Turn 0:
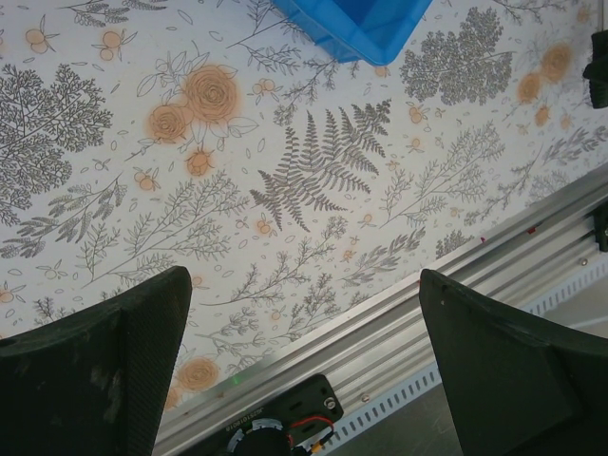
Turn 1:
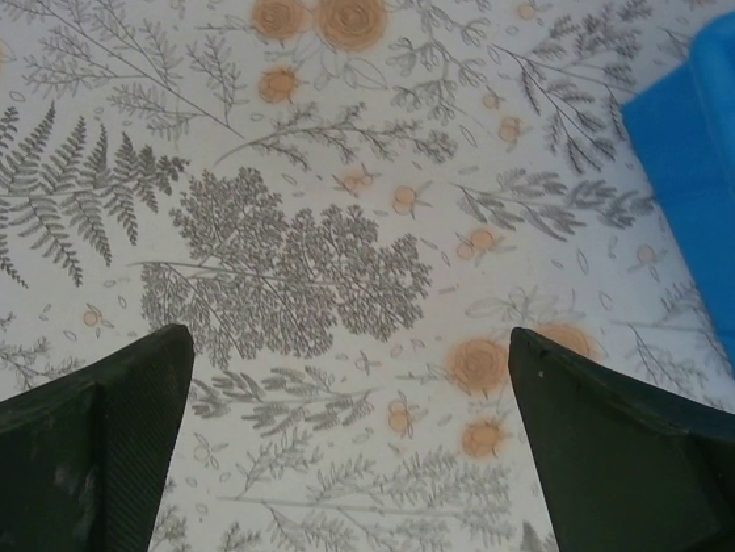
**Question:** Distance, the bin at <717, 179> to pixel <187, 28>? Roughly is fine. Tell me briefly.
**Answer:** ~0.27 m

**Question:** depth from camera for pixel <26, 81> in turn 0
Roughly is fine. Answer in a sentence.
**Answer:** Its depth is about 0.26 m.

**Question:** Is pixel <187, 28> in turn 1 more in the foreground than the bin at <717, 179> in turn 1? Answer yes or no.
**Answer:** No

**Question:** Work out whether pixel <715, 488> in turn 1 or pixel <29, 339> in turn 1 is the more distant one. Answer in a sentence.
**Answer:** The more distant is pixel <29, 339> in turn 1.

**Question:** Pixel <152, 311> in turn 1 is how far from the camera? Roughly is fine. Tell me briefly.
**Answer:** Approximately 0.27 m.

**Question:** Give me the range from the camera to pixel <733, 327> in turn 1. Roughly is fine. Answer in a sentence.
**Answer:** Its depth is about 0.27 m.

